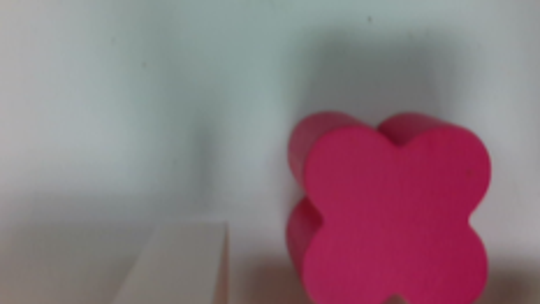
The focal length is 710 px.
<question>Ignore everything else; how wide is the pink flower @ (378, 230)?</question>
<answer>4.1 centimeters</answer>
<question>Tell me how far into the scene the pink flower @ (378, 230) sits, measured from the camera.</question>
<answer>14.8 centimeters</answer>
